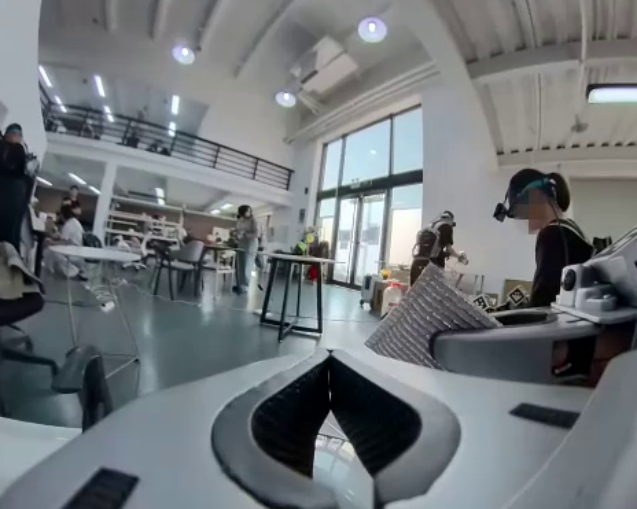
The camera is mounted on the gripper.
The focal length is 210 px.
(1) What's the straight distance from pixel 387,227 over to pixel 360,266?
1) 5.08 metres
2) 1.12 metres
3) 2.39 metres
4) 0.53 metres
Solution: 2)
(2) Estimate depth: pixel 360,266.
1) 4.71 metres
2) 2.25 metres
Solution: 1)
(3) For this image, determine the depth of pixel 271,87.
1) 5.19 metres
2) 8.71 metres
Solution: 1)
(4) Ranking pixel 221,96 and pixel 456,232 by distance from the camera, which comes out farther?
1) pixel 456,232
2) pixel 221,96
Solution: 2)
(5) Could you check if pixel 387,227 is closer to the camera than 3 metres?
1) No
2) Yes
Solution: 1)
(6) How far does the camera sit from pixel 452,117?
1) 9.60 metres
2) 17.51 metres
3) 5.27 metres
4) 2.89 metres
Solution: 4)
